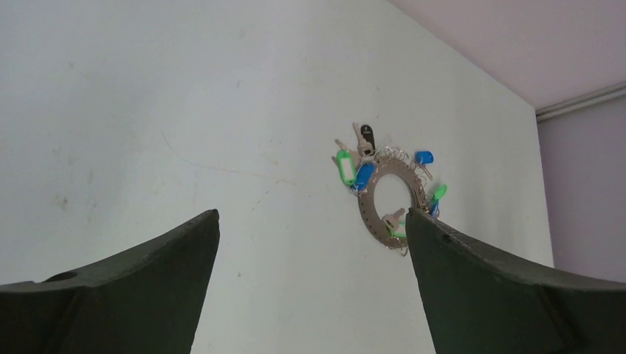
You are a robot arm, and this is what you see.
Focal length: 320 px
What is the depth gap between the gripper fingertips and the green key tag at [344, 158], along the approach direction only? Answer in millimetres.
About 225 mm.

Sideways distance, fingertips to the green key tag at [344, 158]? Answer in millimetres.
Right: 43 mm.

